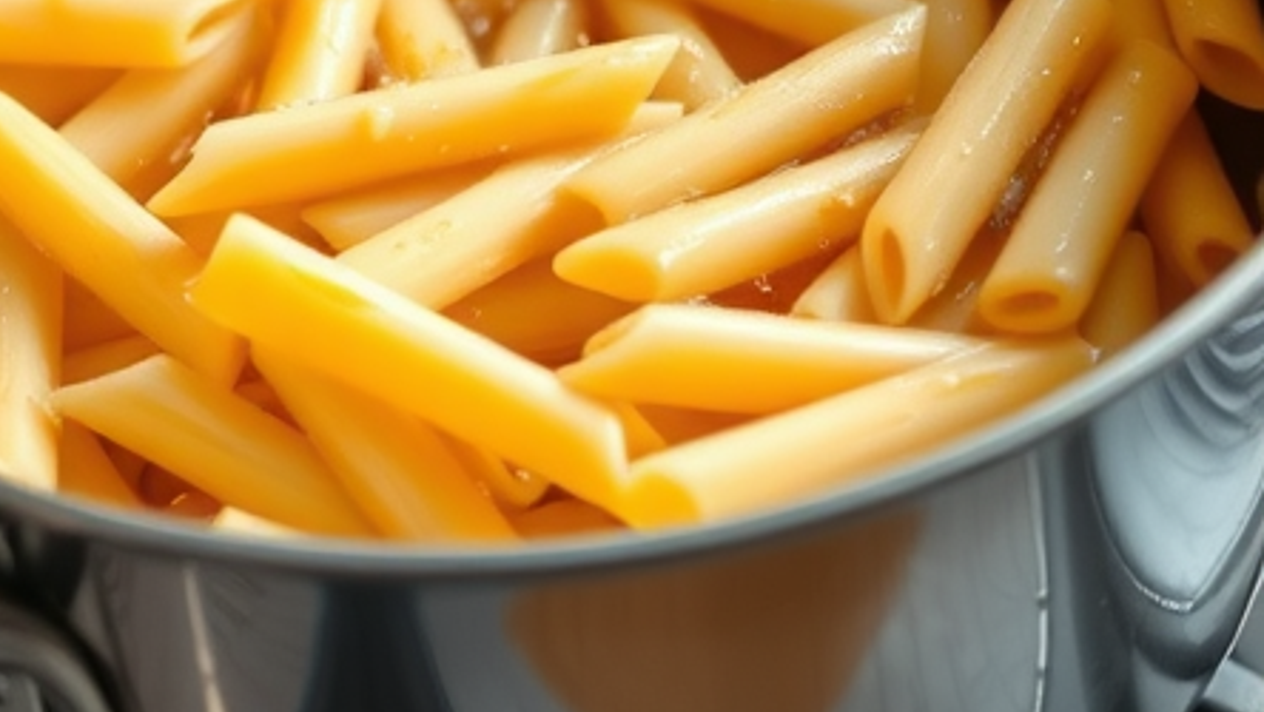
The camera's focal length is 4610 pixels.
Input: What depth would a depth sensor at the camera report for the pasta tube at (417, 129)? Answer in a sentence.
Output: The camera is separated from the pasta tube at (417, 129) by 56.3 cm.
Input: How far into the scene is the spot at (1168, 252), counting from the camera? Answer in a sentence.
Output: The spot at (1168, 252) sits 57.4 cm from the camera.
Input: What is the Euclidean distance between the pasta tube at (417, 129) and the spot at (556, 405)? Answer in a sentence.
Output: A string stretched from the pasta tube at (417, 129) to the spot at (556, 405) would measure 5.5 cm.
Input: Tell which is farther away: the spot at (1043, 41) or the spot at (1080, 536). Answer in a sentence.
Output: Of the spot at (1043, 41) and the spot at (1080, 536), the camera is farther from the spot at (1043, 41).
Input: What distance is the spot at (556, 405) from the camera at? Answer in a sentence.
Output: The depth of the spot at (556, 405) is 51.9 cm.
